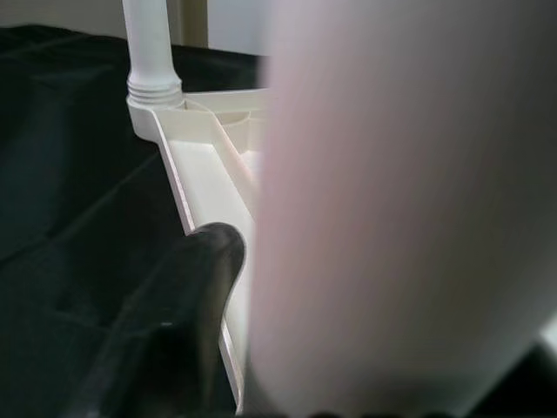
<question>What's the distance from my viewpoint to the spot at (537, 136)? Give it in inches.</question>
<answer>2in</answer>
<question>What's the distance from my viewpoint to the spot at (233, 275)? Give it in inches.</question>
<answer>3in</answer>
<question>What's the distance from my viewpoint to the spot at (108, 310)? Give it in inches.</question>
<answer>6in</answer>
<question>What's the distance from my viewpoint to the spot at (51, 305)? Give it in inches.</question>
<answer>6in</answer>
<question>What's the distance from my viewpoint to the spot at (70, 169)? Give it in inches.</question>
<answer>10in</answer>
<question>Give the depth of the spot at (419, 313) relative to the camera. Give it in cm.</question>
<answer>6cm</answer>
